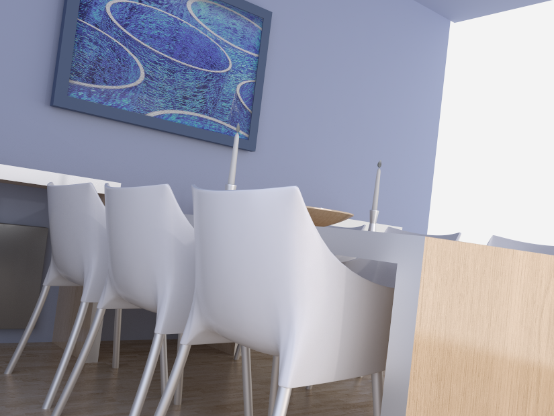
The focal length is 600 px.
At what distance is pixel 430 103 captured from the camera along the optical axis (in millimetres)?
4975

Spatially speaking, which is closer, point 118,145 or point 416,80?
point 118,145

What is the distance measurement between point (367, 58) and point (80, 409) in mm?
3301

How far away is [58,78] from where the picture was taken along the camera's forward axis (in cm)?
302

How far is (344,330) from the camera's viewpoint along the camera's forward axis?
1356 mm

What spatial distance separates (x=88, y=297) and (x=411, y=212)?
128 inches

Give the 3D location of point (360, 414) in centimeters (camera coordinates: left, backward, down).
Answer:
(-34, -240, 84)

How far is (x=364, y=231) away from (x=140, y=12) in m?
2.37

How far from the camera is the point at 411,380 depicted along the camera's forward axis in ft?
4.16

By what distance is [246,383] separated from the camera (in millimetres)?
1905

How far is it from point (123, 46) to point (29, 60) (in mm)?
482

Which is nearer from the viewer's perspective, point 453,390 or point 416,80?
point 453,390

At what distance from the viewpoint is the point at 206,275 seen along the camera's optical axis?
147 cm

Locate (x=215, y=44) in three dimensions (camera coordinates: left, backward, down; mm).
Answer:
(366, -3577, -972)

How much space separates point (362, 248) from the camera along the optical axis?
4.66 ft

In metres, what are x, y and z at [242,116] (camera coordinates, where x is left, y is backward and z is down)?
(0.21, -3.72, -0.57)

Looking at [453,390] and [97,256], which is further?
[97,256]

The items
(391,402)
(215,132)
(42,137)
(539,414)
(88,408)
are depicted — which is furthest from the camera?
(215,132)

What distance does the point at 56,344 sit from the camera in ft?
10.1

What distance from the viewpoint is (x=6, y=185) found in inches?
117

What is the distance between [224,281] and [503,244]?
1.54 meters

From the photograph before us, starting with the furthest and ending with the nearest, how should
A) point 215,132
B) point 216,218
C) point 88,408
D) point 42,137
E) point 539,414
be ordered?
1. point 215,132
2. point 42,137
3. point 88,408
4. point 539,414
5. point 216,218

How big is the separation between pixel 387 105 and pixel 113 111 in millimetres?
2276
